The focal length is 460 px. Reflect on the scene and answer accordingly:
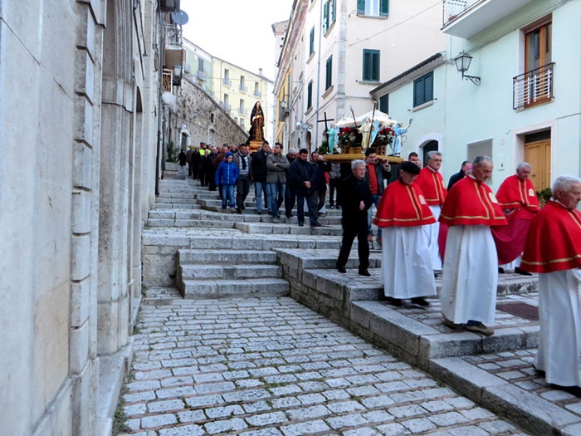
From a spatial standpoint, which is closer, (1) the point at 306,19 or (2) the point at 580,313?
(2) the point at 580,313

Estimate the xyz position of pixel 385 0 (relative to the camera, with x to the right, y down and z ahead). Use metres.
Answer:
(4.52, -10.35, 21.67)

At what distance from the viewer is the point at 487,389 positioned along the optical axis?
348 cm

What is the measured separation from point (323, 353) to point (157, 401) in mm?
1807

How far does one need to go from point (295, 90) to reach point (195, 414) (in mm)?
31938

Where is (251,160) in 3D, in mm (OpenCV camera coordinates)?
(-1070, -1554, 12352)

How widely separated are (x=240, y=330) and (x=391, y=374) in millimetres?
1960

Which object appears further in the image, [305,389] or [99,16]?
[305,389]

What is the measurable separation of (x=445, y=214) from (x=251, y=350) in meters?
2.43

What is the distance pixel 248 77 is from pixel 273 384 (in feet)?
209

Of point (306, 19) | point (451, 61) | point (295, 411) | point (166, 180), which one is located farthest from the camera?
point (306, 19)

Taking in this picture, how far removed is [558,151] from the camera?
1176 cm

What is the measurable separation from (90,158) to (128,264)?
2.60m

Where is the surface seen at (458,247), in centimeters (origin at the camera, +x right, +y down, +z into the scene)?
(167, 29, 452)

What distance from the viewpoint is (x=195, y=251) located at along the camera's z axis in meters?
7.84

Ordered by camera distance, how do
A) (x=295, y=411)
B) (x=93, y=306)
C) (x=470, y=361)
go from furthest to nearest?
(x=470, y=361)
(x=295, y=411)
(x=93, y=306)

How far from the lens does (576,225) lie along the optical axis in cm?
359

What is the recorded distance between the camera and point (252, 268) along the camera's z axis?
773 centimetres

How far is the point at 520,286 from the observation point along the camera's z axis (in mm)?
6715

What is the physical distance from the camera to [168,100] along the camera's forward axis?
20.7 m

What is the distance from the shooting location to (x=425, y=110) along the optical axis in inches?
701

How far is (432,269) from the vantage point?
215 inches

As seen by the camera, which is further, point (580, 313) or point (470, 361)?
point (470, 361)
